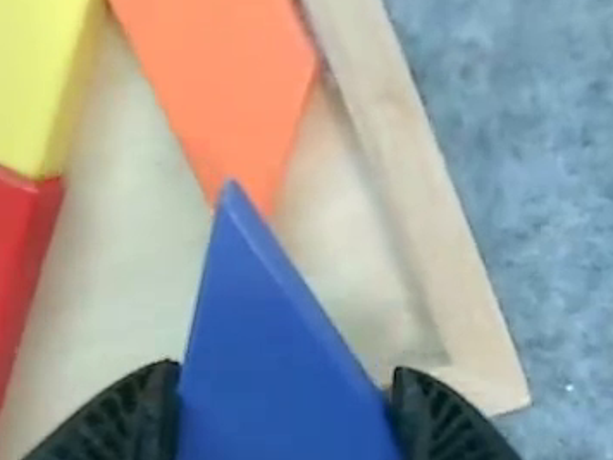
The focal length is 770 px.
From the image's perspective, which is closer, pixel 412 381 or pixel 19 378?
pixel 412 381

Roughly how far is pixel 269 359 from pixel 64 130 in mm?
53

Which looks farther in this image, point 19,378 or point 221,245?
point 19,378

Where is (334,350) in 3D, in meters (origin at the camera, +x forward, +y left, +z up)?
(0.109, -0.004, -0.017)

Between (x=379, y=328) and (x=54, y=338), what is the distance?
6.1 centimetres

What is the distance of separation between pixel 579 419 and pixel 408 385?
0.102 feet

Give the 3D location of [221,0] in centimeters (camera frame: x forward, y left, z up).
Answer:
(11.5, 1.3, 3.4)

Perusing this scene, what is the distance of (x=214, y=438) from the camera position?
115mm

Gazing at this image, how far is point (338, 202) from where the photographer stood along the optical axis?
0.407 ft

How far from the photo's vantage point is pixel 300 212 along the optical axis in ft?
0.415

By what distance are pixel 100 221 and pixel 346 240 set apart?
0.144ft

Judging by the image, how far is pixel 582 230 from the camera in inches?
4.70

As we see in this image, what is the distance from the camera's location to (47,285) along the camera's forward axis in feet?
0.462

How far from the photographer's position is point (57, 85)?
0.402ft

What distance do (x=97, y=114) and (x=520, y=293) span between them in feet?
0.248

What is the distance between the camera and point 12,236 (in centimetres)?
13.0

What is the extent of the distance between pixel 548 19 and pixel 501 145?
0.019 meters

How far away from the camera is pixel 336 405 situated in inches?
4.36

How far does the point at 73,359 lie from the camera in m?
0.143

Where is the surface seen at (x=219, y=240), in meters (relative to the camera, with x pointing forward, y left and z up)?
(0.107, 0.012, -0.001)
